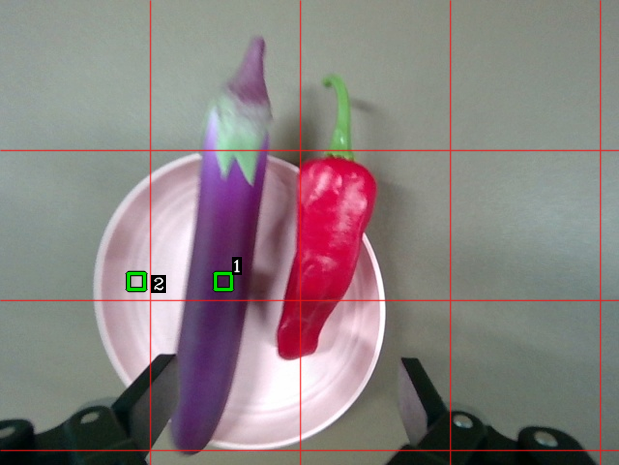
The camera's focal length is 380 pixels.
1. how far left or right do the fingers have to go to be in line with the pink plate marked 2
left 11.8 centimeters
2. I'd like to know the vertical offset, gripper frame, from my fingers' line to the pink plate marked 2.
up 2.0 centimeters
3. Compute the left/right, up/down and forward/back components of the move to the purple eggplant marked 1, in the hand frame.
left 4.1 centimeters, then up 3.2 centimeters, then forward 5.5 centimeters
